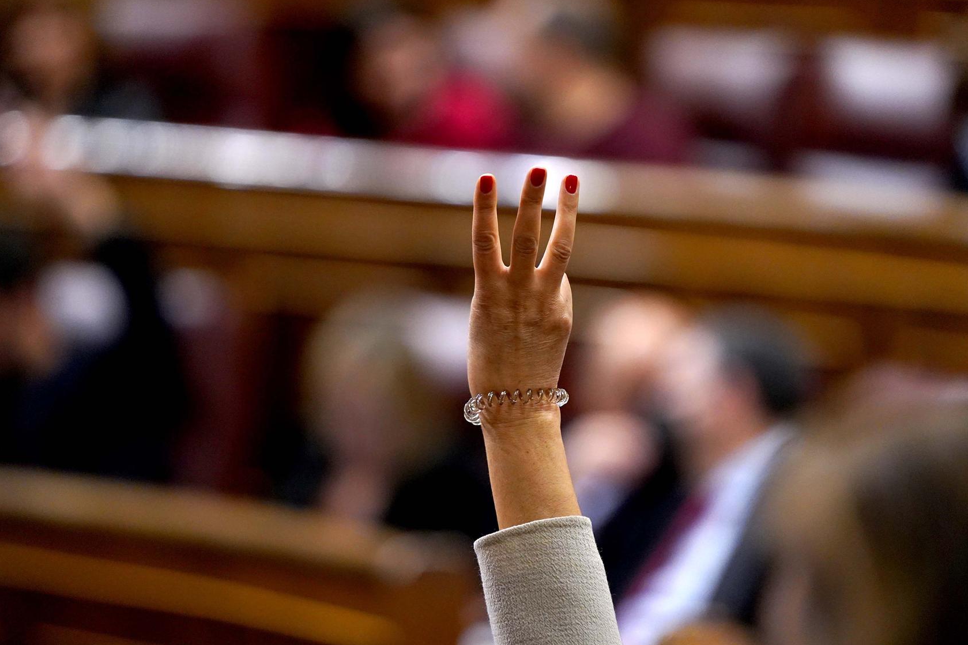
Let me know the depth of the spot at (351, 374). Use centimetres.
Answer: I'd estimate 362.5 centimetres.
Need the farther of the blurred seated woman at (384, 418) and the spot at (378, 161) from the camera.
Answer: The spot at (378, 161) is the more distant one.
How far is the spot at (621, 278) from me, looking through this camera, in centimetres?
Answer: 398.5 centimetres from the camera.
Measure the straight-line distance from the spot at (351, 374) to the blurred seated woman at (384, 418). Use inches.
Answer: That's roughly 4.7 inches.
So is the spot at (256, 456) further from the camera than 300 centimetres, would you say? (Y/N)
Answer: Y.
